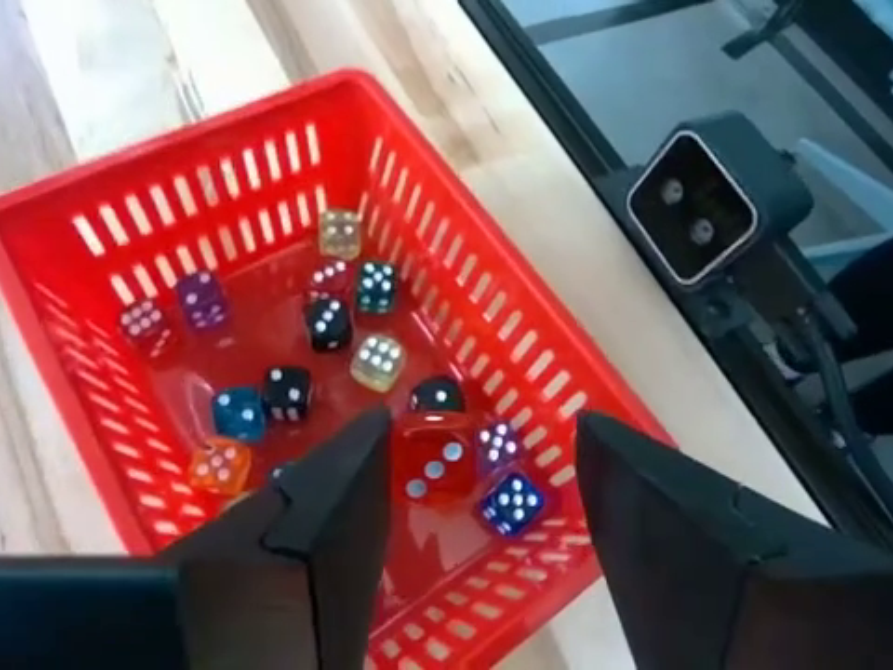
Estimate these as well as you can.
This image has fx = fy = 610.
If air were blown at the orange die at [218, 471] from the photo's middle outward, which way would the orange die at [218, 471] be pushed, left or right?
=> left
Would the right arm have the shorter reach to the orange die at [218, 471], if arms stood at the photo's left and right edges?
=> no
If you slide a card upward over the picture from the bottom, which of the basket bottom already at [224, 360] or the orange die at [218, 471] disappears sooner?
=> the orange die
